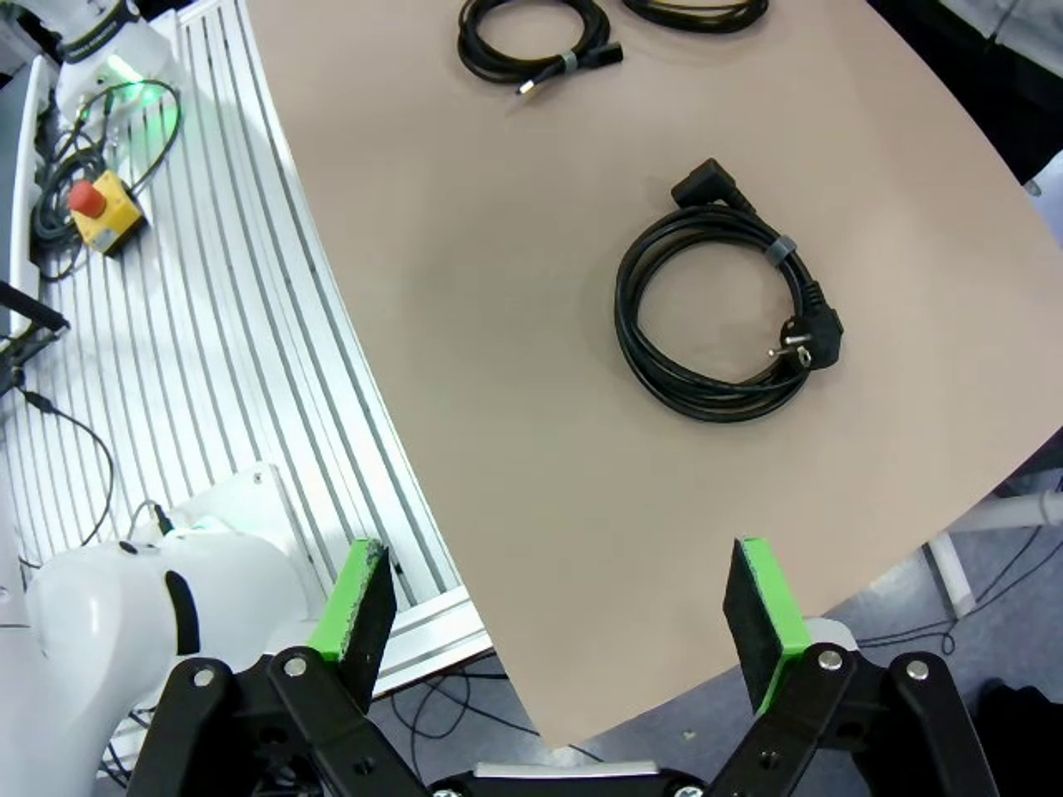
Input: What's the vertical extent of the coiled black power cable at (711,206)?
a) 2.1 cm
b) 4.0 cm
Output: b
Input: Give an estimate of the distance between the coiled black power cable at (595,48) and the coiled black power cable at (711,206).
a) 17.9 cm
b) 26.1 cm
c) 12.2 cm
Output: a
